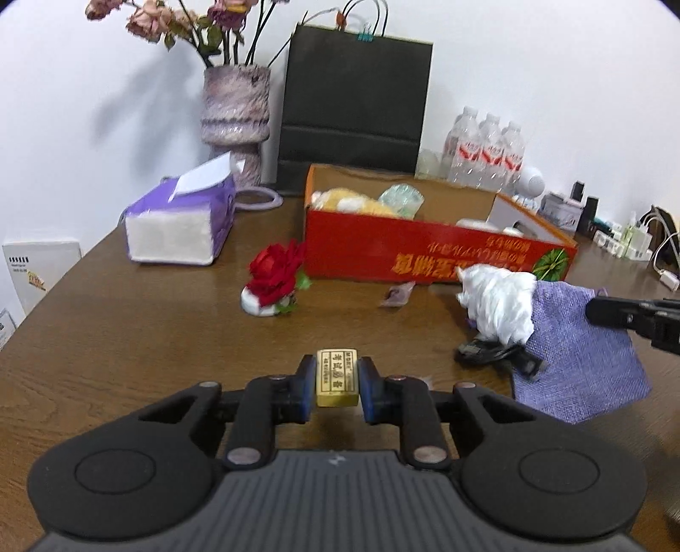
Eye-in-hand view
Q1. distance camera the small yellow bar at (337, 377)
A1. 131 millimetres

Q2. Pick the nearer of the spot at (318, 336) and the black bag at (355, 111).
A2. the spot at (318, 336)

Q3. How far does the camera sit from the purple tissue pack at (183, 223)?
A3. 277 millimetres

Q4. Who is nearer to the camera, the spot at (475, 174) or the vase at (236, 115)?
A4. the vase at (236, 115)

Q5. In this picture, how far from the camera is the red rose ornament at (274, 278)?
A5. 232 millimetres

Q6. Estimate how far the black bag at (355, 111) lies from the spot at (318, 336) in the physical scene.
A6. 428 millimetres

Q7. How far away does the red cardboard box at (429, 259) sit from the point where this was shot?
A7. 298 millimetres

Q8. Which object lies further away from the lens, the spot at (581, 240) or the crumpled white tissue at (497, 304)?
A8. the spot at (581, 240)

